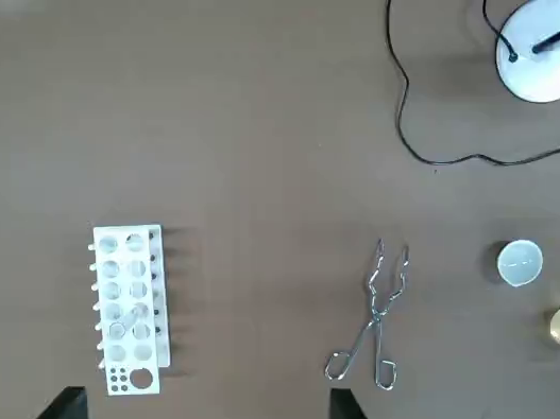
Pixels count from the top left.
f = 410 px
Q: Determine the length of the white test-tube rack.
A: 22.3 cm
